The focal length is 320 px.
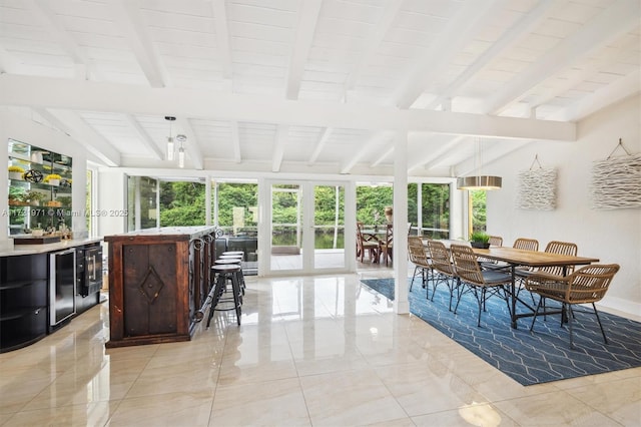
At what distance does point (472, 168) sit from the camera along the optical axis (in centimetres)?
716

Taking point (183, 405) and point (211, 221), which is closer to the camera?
point (183, 405)

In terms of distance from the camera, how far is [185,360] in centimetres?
278

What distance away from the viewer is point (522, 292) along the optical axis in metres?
5.21

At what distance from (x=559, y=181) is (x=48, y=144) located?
7.51 m

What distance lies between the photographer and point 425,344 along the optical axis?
123 inches

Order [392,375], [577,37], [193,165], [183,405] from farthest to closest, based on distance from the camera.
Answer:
1. [193,165]
2. [577,37]
3. [392,375]
4. [183,405]

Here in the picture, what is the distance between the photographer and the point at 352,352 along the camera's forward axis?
2936 millimetres

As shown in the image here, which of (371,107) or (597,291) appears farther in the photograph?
(371,107)

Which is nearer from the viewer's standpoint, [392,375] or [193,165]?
[392,375]

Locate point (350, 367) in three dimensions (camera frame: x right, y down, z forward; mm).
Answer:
(246, 1279, 2648)

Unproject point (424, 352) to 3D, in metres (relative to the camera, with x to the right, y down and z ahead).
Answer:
(0.96, 1.29, 2.95)

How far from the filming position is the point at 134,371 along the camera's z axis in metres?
2.58

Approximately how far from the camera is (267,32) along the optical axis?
10.2ft

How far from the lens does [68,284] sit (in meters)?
3.74

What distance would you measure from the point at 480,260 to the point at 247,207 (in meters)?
4.43

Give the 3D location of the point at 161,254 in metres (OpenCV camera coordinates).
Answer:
(-1.59, 0.41, 3.18)

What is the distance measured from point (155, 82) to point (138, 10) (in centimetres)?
84

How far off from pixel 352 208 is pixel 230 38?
4392 mm

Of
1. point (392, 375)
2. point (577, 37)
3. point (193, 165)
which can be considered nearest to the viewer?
point (392, 375)

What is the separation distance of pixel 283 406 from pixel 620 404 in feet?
7.44

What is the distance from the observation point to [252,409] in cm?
209

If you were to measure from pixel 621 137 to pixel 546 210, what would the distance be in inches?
59.6
